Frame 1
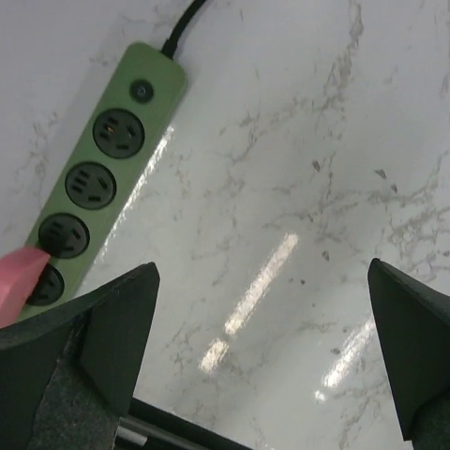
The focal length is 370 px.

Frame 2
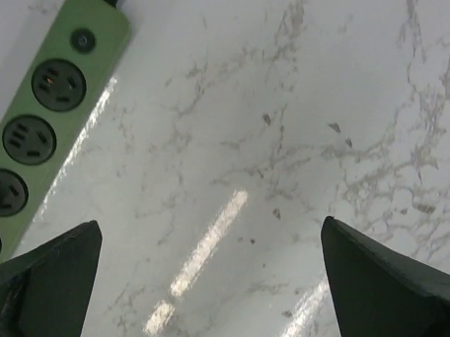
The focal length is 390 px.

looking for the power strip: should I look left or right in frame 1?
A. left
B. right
A. left
